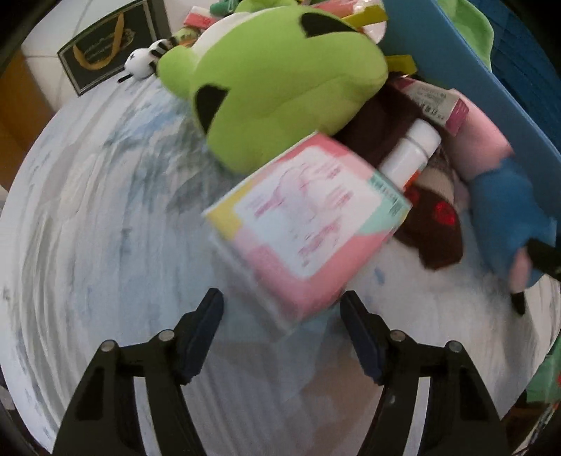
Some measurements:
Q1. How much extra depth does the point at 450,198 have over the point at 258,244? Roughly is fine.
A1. around 1 inch

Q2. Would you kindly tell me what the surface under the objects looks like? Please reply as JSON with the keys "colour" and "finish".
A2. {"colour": "whitish grey", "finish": "shiny"}

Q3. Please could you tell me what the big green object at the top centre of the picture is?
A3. A plush toy

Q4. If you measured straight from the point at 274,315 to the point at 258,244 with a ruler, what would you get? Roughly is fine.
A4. around 2 inches

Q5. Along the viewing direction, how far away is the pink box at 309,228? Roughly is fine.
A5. around 3 inches

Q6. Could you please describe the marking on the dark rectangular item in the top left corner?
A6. It has a gold-coloured, curved design on a dark background.

